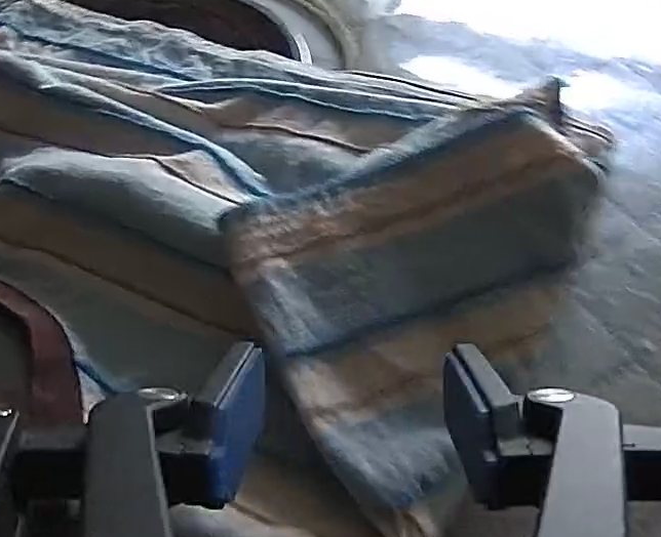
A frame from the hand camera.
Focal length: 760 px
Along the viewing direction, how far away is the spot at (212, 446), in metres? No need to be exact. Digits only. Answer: 0.10
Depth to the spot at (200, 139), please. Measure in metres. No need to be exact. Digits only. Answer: 0.33
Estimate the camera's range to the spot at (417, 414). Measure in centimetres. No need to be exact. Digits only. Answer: 24
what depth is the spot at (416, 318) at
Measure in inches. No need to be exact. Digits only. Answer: 10
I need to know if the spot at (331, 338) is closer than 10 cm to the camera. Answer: No.
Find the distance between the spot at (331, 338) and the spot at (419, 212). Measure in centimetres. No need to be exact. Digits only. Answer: 6
